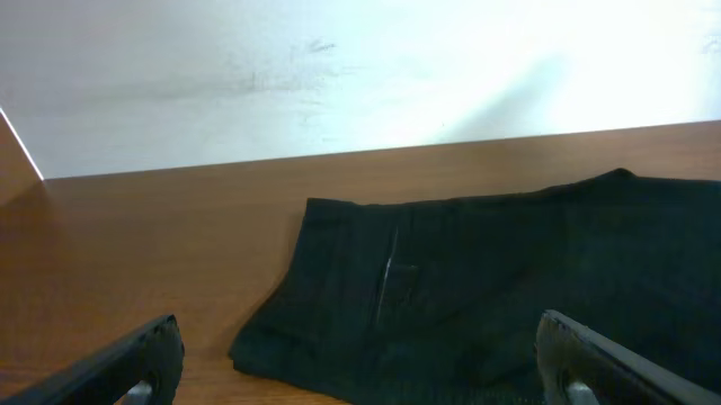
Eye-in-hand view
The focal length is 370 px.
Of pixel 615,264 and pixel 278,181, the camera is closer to pixel 615,264.
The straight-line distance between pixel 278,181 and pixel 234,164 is 116 mm.
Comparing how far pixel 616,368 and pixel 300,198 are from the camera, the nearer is pixel 616,368.
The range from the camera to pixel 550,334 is 89 mm.
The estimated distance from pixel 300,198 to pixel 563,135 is 453 mm.
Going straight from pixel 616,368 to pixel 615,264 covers 345 mm.
